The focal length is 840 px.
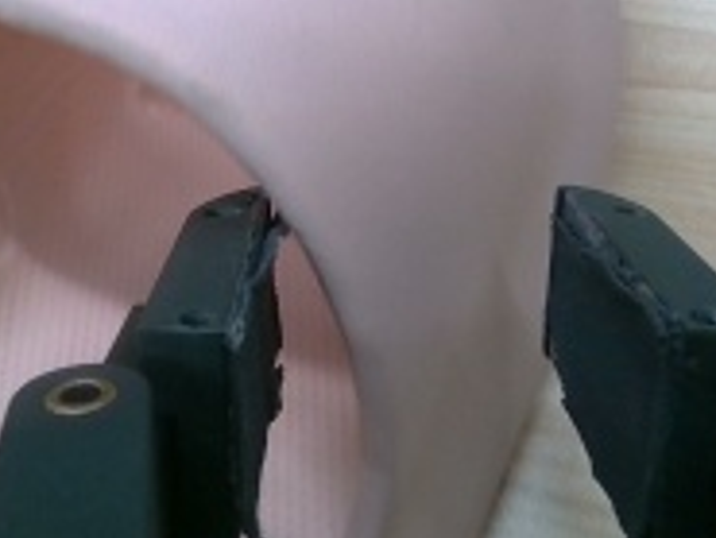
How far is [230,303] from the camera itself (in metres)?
0.075

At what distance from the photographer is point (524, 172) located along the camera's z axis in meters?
0.110

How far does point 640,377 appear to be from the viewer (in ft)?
0.252

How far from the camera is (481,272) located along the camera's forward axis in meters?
0.099

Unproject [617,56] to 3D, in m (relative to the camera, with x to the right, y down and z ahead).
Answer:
(0.050, -0.041, 0.160)

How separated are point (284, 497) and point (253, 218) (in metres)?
0.047

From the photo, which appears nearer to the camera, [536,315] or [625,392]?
[625,392]

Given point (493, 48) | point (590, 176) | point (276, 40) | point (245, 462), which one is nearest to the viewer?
point (245, 462)

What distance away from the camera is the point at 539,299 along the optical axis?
0.407 feet

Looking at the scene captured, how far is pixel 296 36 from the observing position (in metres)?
0.100

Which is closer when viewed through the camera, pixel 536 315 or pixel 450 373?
pixel 450 373

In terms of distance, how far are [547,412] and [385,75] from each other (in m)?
0.065

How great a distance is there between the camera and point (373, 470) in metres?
0.089

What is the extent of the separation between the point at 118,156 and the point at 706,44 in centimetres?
12.0

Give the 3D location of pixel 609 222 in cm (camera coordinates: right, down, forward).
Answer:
(2.7, -0.5, 9.0)

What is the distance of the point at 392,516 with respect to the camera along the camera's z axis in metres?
0.093

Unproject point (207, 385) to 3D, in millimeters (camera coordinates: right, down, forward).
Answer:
(-13, 10, 72)

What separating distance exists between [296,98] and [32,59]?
0.207 feet

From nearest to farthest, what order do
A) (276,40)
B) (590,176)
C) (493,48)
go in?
1. (276,40)
2. (493,48)
3. (590,176)

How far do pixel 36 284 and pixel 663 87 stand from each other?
126 millimetres

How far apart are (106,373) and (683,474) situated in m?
0.051

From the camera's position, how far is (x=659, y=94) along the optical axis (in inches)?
6.59

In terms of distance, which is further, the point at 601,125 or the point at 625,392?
the point at 601,125
